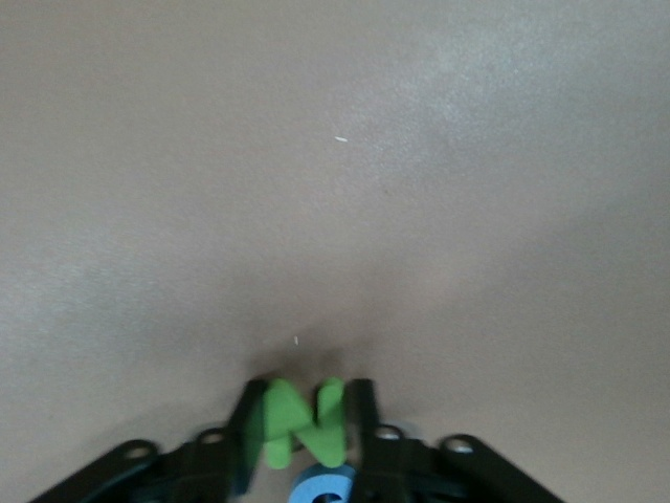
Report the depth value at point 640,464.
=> around 162 mm
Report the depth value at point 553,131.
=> around 150 mm
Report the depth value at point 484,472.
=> around 97 mm
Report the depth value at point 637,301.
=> around 156 mm
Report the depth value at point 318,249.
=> around 152 mm
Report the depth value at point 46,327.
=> around 153 mm
